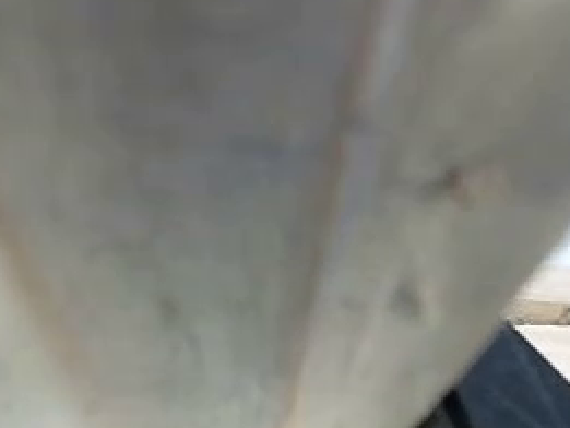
Which object has the greater depth, the spot at <536, 411> or the spot at <16, 62>? Answer in a sentence. Answer: The spot at <536, 411> is more distant.
What distance is the spot at <97, 20> from the camera at, in inches? Tell me briefly. Answer: Somewhere near 1.5 in.
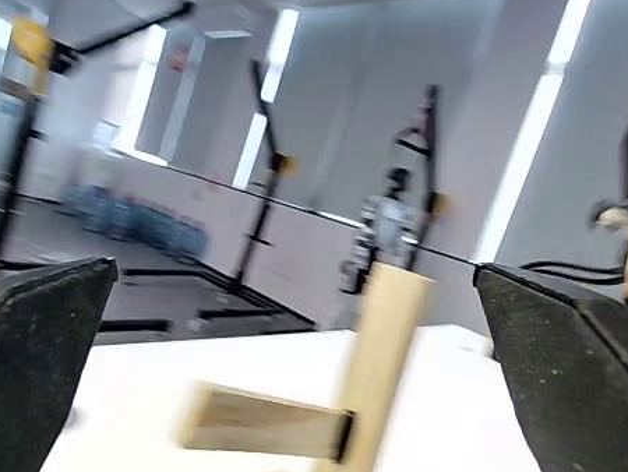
What distance is the spot at <53, 274> from the camera at, in inches? Tell me briefly. Answer: Somewhere near 3.0 in.
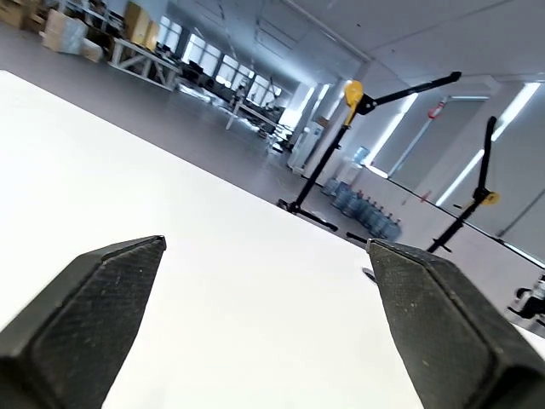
What distance is the spot at <404, 313> from the camera at, in inches? Tell me briefly. Answer: Somewhere near 2.9 in.
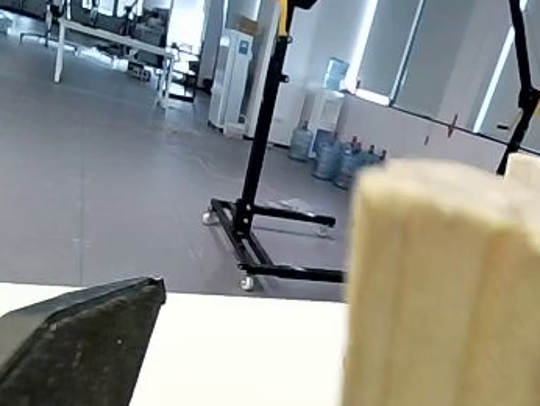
What distance is the spot at <392, 288> from the camera at, in inches? Tell me briefly. Answer: Somewhere near 2.6 in.
